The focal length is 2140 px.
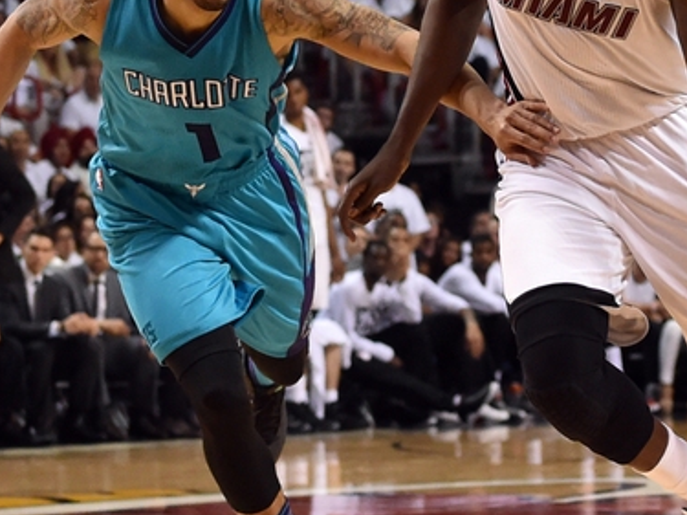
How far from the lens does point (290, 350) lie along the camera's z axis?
19.3 feet

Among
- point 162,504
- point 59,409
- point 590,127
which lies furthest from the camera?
point 59,409

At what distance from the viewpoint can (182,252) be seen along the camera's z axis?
5536mm

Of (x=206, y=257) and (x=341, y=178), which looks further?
(x=341, y=178)

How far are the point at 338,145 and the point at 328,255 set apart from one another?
11.8 feet

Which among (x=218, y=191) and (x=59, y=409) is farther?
(x=59, y=409)

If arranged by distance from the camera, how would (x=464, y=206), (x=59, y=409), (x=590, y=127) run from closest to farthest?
(x=590, y=127) → (x=59, y=409) → (x=464, y=206)

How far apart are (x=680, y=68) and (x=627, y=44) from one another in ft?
0.62

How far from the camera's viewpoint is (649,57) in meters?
5.13

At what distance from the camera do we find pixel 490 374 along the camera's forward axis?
14831 mm

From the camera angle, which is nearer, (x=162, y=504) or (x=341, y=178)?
(x=162, y=504)

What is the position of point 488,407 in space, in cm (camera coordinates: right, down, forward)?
(101, 105, 1494)

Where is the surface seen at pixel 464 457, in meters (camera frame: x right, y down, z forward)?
(0.66, 1.09, 11.66)

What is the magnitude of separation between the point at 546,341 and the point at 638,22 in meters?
0.80

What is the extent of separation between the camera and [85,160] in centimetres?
1577

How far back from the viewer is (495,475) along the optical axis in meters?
10.3

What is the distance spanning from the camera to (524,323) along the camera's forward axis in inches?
199

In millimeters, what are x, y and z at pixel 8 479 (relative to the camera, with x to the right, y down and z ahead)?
(-1635, 1083, 10672)

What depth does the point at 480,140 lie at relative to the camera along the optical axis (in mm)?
18146

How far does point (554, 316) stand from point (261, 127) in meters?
1.12

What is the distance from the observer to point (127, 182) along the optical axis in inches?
225

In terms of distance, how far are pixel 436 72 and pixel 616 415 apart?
951mm

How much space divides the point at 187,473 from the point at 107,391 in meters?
2.95
